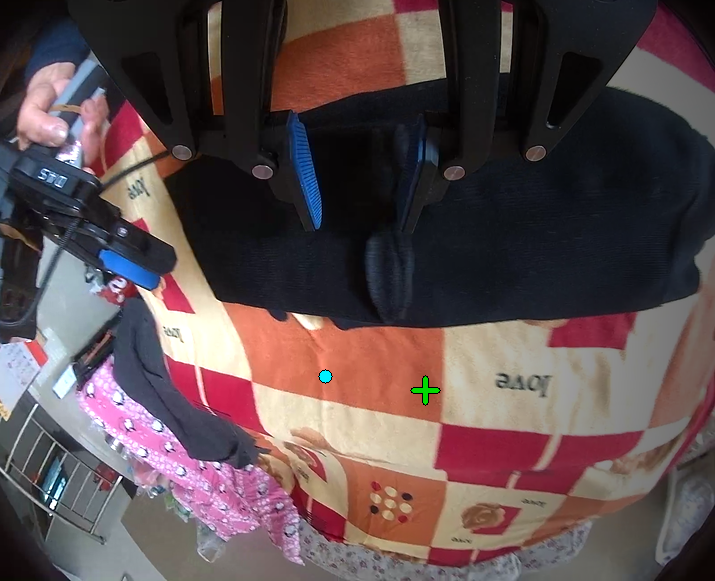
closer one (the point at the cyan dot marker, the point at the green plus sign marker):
point at the green plus sign marker
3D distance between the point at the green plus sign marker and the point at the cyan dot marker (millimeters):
111
